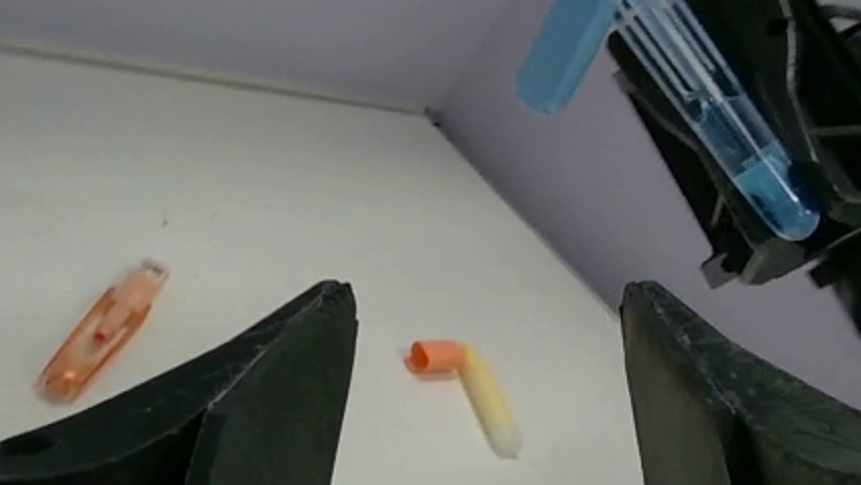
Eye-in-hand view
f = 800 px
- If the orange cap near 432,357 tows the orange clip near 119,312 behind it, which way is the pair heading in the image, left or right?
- right
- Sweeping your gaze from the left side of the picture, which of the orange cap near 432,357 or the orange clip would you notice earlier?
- the orange clip
